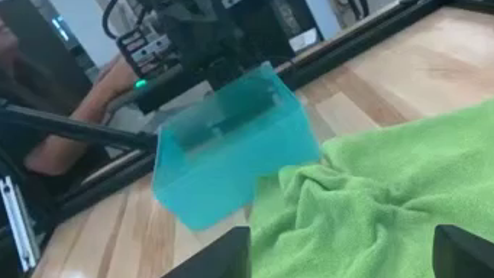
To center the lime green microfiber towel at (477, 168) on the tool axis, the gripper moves 13 centimeters to the right and 8 centimeters down.
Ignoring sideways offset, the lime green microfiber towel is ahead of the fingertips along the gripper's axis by 25 centimeters.
